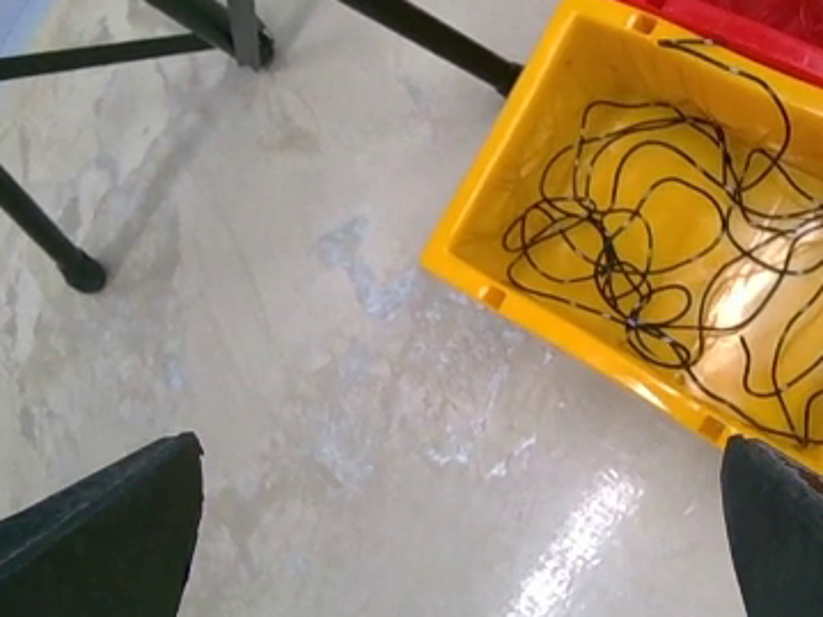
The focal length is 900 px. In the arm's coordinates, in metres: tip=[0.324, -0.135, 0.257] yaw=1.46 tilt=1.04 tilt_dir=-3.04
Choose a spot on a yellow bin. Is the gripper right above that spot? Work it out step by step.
Yellow bin: at (780, 310)
Going straight down, the gripper lands at: (680, 451)
Offset right in the image ~ 0.043 m
Offset up in the image ~ 0.056 m
Image right, in the arm's axes = (cos(yaw), sin(yaw)) = (cos(1.46), sin(1.46)) = (0.111, 0.994)
Image up, in the arm's axes = (-sin(yaw), cos(yaw)) = (-0.994, 0.111)
Move = offset right * image right + offset up * image up = 0.043 * (0.111, 0.994) + 0.056 * (-0.994, 0.111) = (-0.051, 0.049) m
Target = tip + move = (0.324, -0.135) + (-0.051, 0.049) = (0.273, -0.086) m
Length of the move = sqrt((-0.051)**2 + 0.049**2) = 0.071 m
Lined up (within 0.02 m)? 0.071 >= 0.02, so no
